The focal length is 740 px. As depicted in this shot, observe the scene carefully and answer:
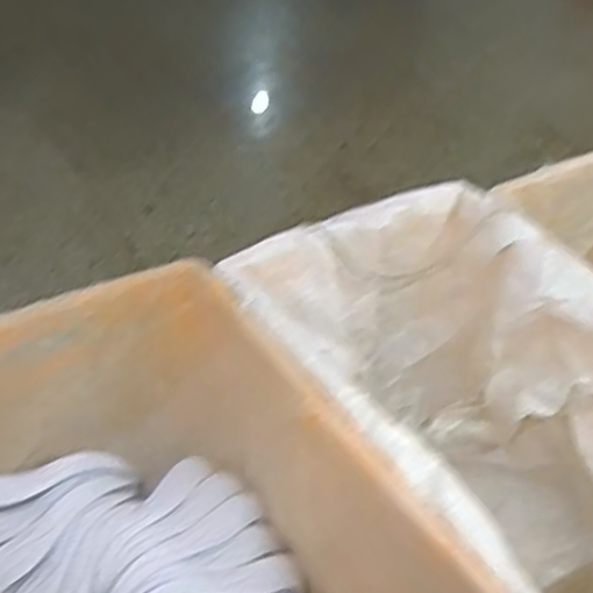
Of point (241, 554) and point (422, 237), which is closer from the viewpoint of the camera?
point (241, 554)

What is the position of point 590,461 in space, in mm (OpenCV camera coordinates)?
(444, 251, 1079)

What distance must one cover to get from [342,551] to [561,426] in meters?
0.43

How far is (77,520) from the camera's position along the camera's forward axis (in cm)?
100.8

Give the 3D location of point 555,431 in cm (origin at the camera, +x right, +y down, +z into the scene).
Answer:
(40.3, 21.4, 112.1)

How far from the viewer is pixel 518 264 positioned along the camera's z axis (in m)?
1.10

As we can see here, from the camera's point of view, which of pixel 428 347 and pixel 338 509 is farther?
pixel 428 347

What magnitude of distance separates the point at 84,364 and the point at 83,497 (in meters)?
0.19

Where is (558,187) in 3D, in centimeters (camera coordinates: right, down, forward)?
(45.8, -18.2, 131.8)

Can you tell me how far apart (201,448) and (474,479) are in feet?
1.54

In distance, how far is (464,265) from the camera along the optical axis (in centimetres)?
123.2

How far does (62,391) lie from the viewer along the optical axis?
1.03 meters

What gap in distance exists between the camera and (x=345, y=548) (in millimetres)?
885

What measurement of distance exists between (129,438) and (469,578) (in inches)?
23.86

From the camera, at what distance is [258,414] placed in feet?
3.79

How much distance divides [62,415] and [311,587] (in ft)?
1.42

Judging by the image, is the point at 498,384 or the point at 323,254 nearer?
the point at 323,254

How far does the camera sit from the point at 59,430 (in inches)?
41.64

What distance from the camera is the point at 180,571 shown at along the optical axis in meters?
0.97

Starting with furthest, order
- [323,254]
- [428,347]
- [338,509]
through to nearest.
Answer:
[428,347]
[323,254]
[338,509]

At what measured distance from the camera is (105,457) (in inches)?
43.53

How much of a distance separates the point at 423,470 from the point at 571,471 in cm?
45.9

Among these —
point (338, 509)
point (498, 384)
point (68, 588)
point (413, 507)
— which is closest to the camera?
point (413, 507)
